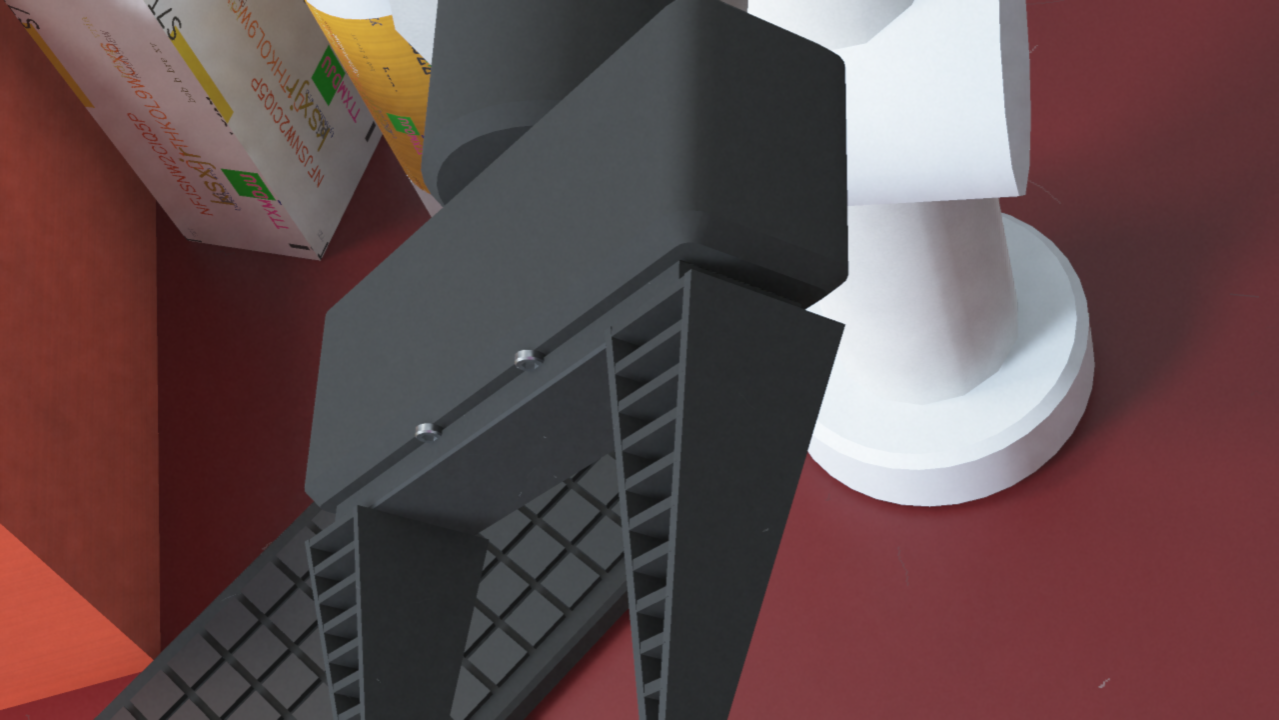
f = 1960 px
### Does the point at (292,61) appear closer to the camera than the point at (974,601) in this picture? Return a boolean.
False

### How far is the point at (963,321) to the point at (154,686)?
Around 13.0 in.

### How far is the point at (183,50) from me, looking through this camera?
About 29.4 in.

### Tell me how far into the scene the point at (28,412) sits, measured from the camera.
It's 28.1 in away.

